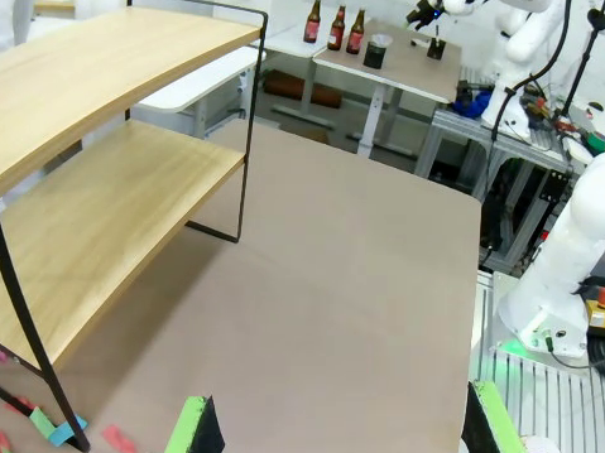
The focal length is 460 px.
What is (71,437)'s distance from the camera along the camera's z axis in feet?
1.396

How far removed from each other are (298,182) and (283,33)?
4.757 ft

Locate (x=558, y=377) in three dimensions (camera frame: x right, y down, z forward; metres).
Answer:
(0.515, 0.295, 0.784)

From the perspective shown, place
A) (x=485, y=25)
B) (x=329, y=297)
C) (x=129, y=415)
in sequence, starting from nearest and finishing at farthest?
(x=129, y=415)
(x=329, y=297)
(x=485, y=25)

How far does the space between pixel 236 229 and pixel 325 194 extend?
8.08 inches

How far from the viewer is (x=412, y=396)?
0.549 metres

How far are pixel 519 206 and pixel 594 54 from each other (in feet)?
6.008

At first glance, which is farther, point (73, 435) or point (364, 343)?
point (364, 343)

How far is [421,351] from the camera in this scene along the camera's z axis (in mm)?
611

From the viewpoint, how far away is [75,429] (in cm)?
38.3

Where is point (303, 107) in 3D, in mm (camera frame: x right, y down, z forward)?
(7, -853, 3226)

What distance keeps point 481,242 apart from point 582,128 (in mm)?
799

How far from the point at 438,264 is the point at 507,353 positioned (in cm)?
25.2

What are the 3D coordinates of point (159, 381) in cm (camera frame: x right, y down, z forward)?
(-17.2, 18.3, 50.9)

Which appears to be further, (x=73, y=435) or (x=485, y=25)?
(x=485, y=25)

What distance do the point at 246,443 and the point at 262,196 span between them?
0.473 m

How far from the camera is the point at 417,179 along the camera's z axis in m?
0.986

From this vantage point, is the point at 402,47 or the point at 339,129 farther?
the point at 339,129

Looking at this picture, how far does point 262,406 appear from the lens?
0.507 m

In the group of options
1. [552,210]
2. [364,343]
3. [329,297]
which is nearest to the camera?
[364,343]

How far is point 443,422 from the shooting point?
52.3 cm

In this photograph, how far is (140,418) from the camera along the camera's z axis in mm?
467

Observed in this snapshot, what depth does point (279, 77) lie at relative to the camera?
338.4 centimetres
